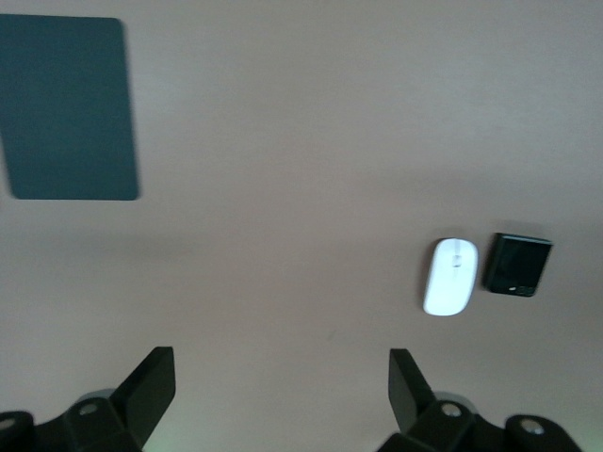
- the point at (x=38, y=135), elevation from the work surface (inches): 0.0
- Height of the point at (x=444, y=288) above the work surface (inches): 0.9
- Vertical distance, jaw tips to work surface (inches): 12.7
